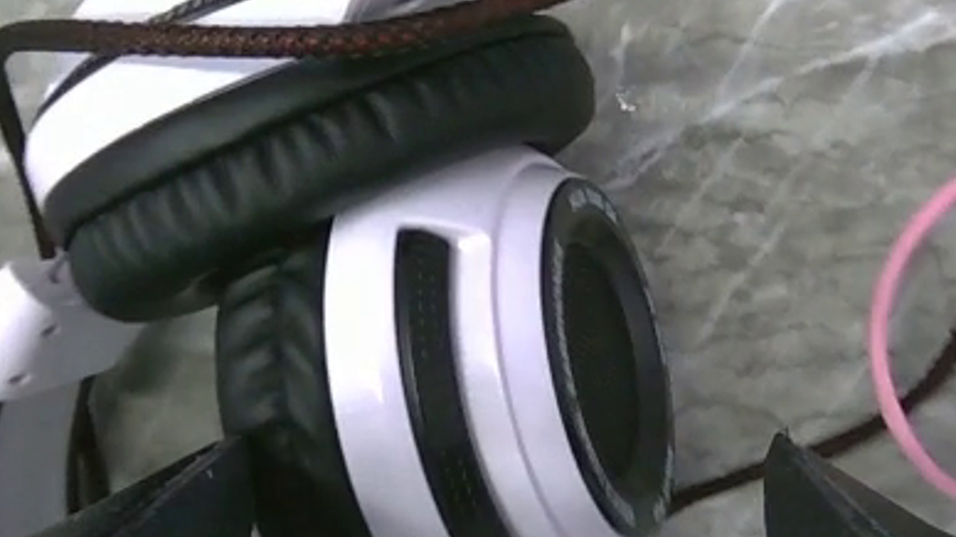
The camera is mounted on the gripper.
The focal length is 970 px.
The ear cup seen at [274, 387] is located 36mm from the end effector's fingertips.
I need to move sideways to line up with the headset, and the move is 8mm left.
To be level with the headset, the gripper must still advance 8mm.
